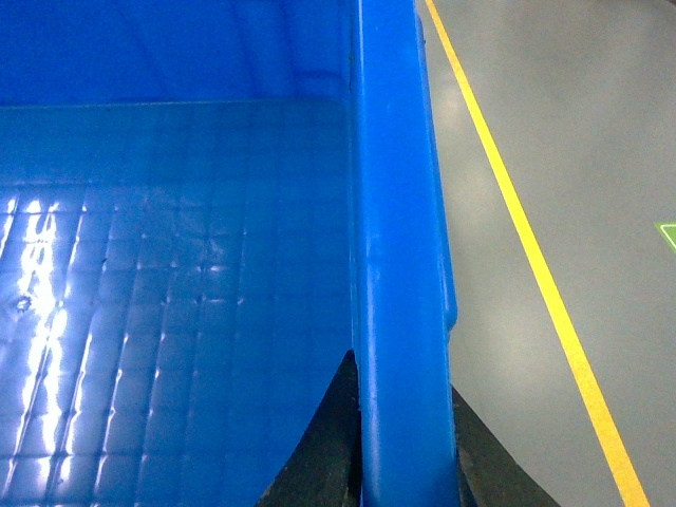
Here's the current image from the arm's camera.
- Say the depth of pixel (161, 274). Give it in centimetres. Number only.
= 25.9
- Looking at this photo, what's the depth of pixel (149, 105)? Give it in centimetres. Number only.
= 30.4
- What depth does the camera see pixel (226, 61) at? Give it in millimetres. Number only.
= 272
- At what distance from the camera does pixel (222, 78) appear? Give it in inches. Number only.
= 11.3
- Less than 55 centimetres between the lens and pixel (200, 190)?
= Yep
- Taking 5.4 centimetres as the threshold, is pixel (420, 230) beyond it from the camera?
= Yep
